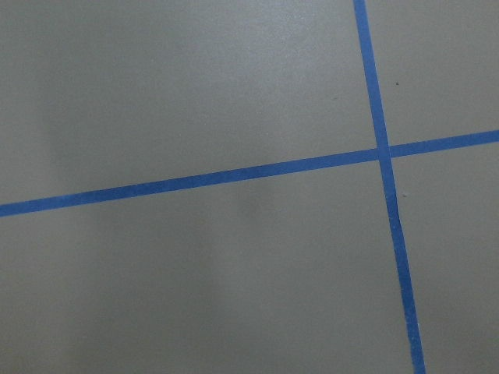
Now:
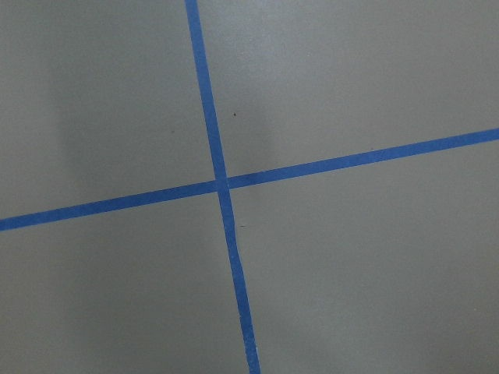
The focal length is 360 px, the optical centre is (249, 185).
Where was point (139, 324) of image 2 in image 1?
[297, 295]
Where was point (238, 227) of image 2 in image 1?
[400, 196]
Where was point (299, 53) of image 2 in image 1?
[460, 25]
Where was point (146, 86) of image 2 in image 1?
[309, 54]
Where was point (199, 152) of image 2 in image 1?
[362, 120]
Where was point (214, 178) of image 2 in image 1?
[375, 146]
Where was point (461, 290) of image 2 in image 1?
out of view
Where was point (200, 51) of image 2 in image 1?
[363, 22]
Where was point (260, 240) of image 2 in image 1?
[422, 210]
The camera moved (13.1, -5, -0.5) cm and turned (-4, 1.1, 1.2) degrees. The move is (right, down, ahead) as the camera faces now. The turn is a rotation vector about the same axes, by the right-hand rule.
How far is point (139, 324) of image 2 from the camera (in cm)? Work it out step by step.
In image 1: (297, 295)
Lens distortion: small
With the camera's turn undone = (297, 295) rotated by (4, -1.1, -1.2) degrees = (291, 267)
Parallax in x = 291 - 139 = 152 px
Pixels from centre = 291 - 249 = 42 px
Depth = (focal length * move right - pixels from centre * move ahead) / parallax = (360 * 13.1 - 42 * (-0.5)) / 152 = (4716 - (-21)) / 152 = 4737 / 152 = 31.2 cm
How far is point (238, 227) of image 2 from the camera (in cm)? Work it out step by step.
In image 1: (400, 196)
Lens distortion: small
With the camera's turn undone = (400, 196) rotated by (4, -1.1, -1.2) degrees = (392, 168)
Parallax in x = 392 - 238 = 154 px
Pixels from centre = 392 - 249 = 143 px
Depth = (focal length * move right - pixels from centre * move ahead) / parallax = (360 * 13.1 - 143 * (-0.5)) / 154 = (4716 - (-71.5)) / 154 = 4787.5 / 154 = 31.1 cm
